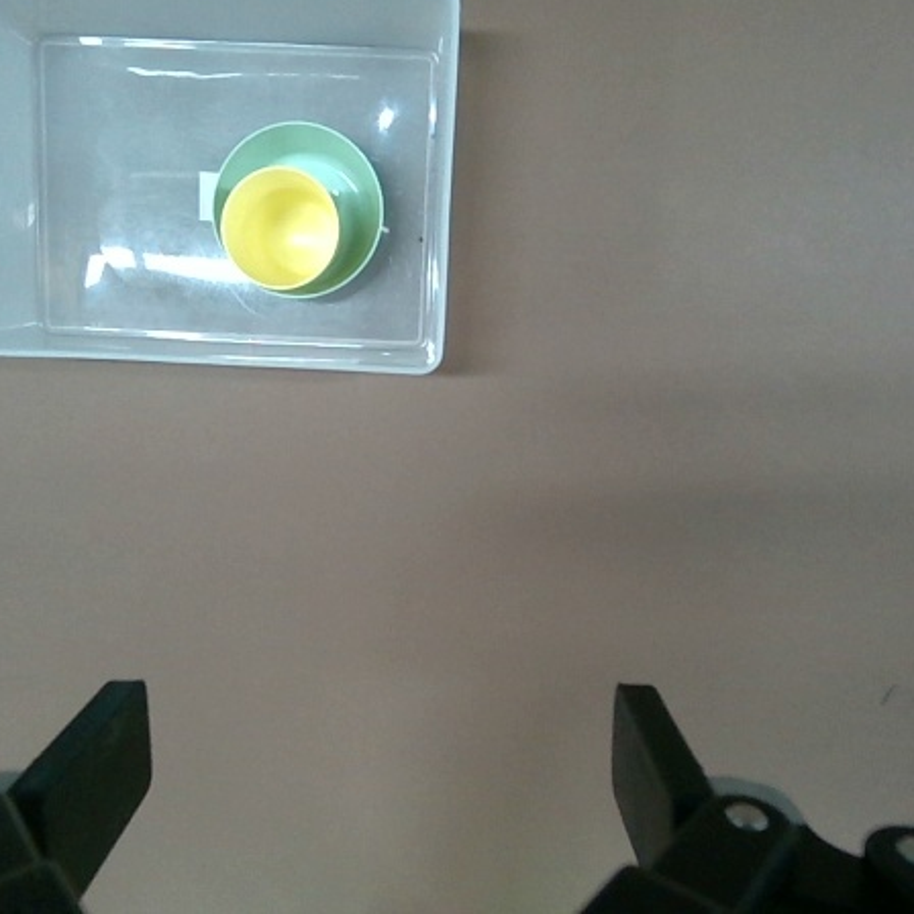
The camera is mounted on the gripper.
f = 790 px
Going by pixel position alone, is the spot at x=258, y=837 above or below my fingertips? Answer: Below.
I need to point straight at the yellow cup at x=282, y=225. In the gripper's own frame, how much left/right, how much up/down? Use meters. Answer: Left: 0.090 m, up: 0.169 m.
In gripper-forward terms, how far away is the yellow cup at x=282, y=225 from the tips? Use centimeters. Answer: 38.5 cm.
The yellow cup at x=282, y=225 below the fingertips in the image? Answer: No.
